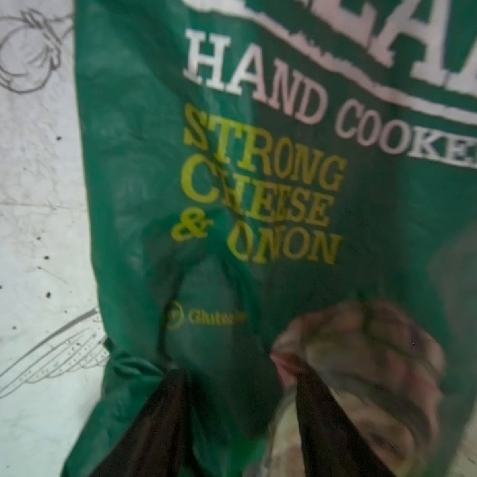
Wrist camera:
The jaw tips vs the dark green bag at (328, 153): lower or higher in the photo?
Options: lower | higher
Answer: lower
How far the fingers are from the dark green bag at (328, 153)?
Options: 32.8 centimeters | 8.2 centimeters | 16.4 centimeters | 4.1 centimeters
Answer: 8.2 centimeters
